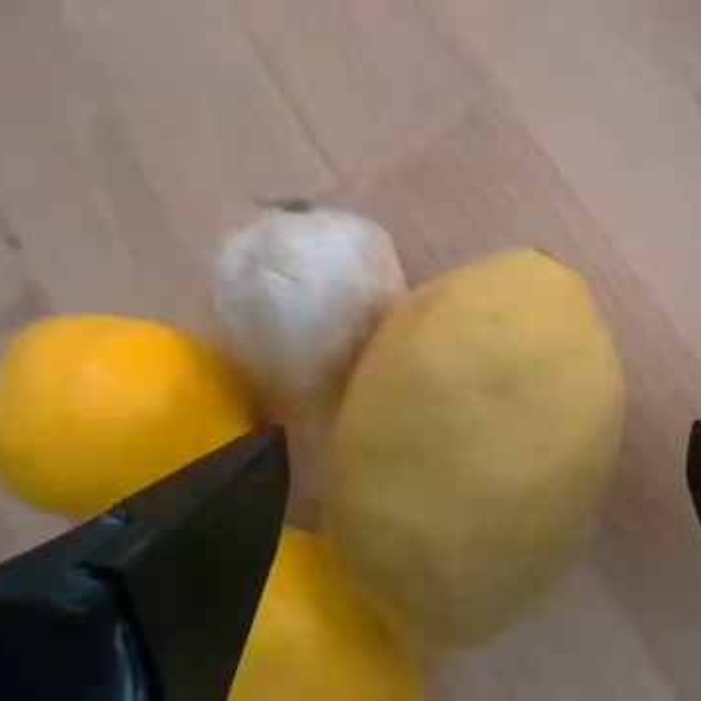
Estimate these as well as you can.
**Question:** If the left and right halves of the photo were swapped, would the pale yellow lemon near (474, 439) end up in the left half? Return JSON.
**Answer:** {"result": "yes"}

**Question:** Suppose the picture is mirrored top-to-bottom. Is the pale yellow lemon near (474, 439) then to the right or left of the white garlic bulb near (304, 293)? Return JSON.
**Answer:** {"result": "right"}

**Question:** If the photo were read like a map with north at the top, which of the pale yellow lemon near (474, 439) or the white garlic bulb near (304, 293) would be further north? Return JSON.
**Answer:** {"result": "the white garlic bulb"}

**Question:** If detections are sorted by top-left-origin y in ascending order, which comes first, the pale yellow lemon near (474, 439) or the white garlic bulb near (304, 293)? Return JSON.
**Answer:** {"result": "the white garlic bulb"}

